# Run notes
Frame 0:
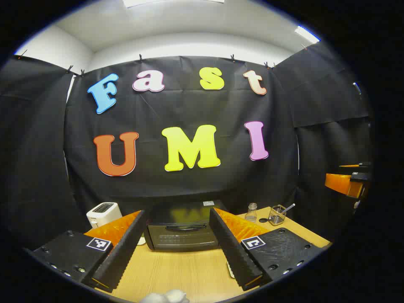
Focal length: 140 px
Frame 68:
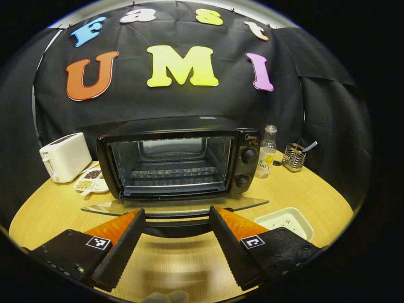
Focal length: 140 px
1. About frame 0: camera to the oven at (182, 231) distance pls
36.5 cm.
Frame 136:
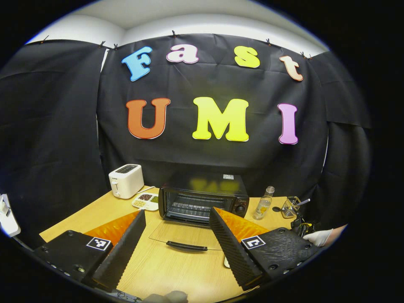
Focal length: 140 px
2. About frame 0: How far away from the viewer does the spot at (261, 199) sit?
82.7 cm.
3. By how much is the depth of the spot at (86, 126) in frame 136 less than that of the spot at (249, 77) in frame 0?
26.6 cm.
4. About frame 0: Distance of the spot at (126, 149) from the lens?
69.0 cm.
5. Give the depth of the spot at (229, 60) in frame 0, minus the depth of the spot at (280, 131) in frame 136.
16.4 cm.
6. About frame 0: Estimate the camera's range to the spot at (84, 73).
60.3 cm.
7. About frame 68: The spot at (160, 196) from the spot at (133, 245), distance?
19.3 cm.
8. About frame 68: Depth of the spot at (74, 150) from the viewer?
32.8 cm.
